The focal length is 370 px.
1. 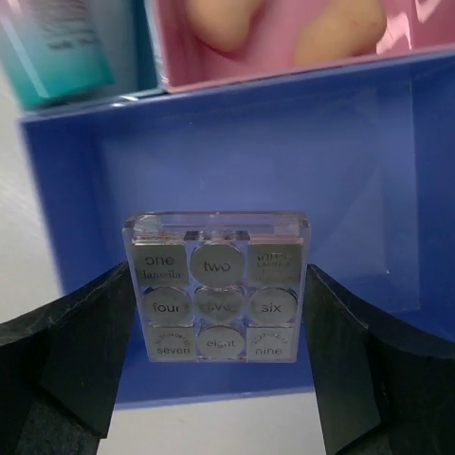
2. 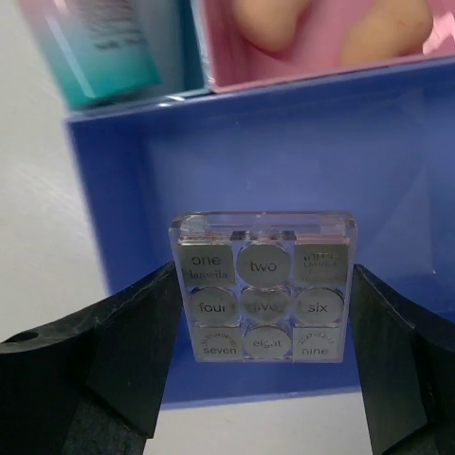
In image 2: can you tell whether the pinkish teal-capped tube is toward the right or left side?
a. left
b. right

a.

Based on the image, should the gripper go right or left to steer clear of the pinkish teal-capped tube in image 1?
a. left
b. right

b.

